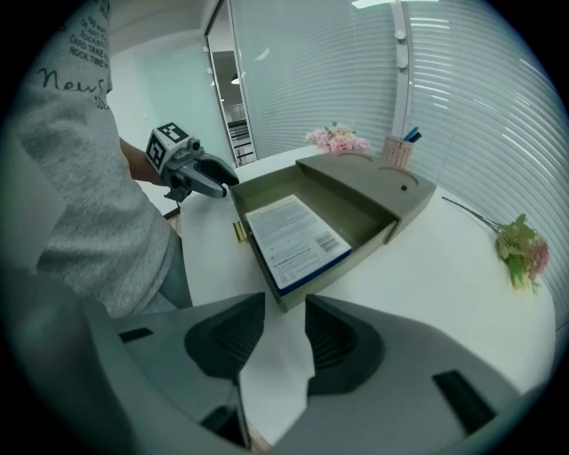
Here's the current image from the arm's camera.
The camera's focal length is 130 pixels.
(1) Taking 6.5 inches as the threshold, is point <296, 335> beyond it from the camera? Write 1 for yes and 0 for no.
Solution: 0
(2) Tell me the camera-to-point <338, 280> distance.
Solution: About 5.3 inches from the camera.
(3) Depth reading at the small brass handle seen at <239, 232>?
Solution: 7.9 inches.
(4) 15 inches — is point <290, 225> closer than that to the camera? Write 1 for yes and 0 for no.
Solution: 1
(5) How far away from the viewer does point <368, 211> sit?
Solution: That's 7.1 inches.
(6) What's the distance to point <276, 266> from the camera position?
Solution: Estimated at 5.2 inches.
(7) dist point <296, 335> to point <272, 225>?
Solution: They're about 5.0 inches apart.
